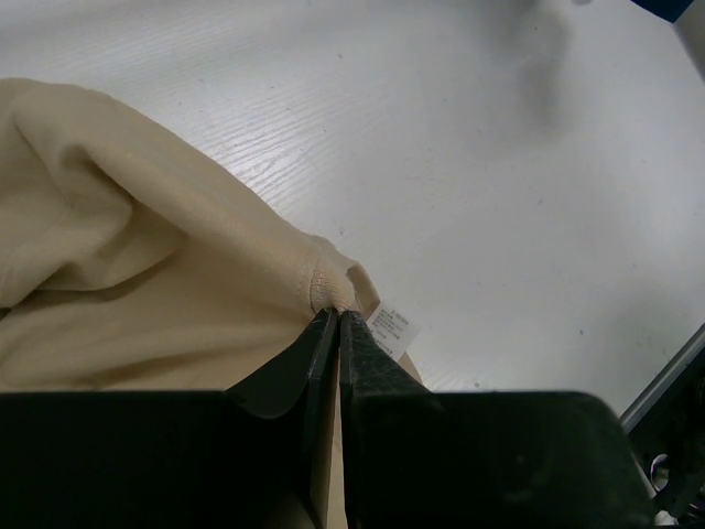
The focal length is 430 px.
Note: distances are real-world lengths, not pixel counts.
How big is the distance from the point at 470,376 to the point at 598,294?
0.467 ft

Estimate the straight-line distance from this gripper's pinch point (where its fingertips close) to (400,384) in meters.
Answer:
0.069

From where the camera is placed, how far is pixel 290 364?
0.094m

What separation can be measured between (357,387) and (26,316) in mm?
198

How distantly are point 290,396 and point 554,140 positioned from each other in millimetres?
370

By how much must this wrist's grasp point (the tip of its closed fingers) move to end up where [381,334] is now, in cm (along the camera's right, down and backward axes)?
(2.2, 2.4, -12.1)

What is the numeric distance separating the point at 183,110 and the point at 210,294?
125 mm

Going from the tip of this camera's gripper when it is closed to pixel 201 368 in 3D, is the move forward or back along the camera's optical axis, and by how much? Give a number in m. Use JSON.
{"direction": "forward", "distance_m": 0.081}

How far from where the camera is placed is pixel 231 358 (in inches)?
9.19

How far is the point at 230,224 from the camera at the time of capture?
7.17 inches

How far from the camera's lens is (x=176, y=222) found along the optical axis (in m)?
0.187

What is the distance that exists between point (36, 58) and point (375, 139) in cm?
20.9

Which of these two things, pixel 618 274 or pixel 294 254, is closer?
pixel 294 254

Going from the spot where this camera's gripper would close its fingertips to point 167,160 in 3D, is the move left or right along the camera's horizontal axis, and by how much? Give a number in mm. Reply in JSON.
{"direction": "left", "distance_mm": 78}

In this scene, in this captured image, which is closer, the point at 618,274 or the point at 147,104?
the point at 147,104

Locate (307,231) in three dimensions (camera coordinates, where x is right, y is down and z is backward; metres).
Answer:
(-0.031, -0.025, -0.282)

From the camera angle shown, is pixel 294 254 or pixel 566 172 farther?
pixel 566 172

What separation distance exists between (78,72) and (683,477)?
52.2 centimetres

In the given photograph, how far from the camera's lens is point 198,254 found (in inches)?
8.56

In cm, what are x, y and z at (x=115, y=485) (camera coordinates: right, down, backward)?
(-1.7, 1.5, -3.0)

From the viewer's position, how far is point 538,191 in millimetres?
352

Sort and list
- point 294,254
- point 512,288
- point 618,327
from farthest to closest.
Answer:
point 618,327 > point 512,288 > point 294,254

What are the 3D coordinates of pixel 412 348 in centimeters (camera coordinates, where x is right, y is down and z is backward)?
(3.9, 5.3, -29.3)

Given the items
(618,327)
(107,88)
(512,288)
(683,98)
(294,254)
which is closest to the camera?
(294,254)

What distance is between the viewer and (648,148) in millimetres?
407

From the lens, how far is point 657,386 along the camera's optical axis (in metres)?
0.358

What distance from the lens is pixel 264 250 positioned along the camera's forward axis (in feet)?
0.599
